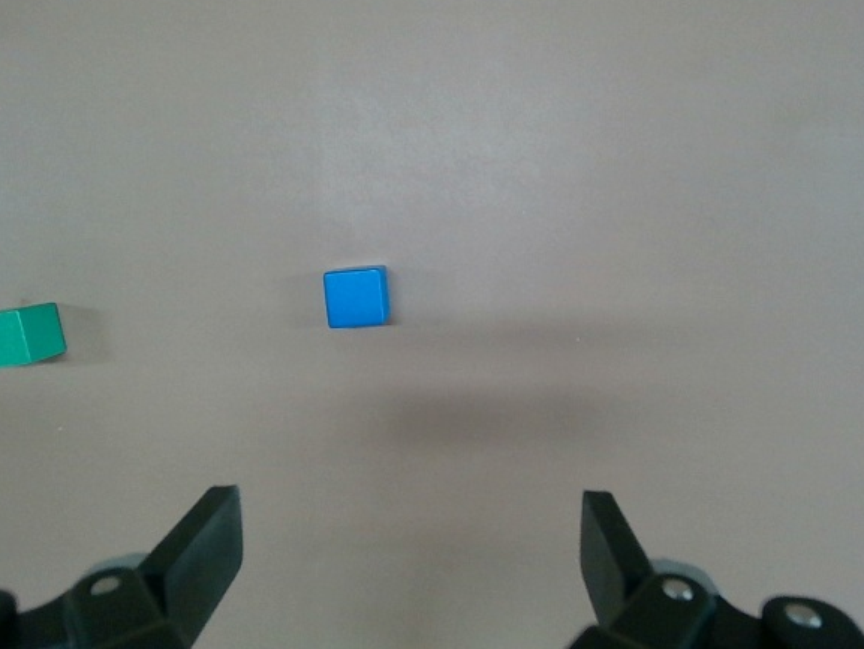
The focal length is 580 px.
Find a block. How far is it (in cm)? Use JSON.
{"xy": [12, 337], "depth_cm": 51.0}
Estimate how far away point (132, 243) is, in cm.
54.8
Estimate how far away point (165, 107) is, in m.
0.534
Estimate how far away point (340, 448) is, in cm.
57.1
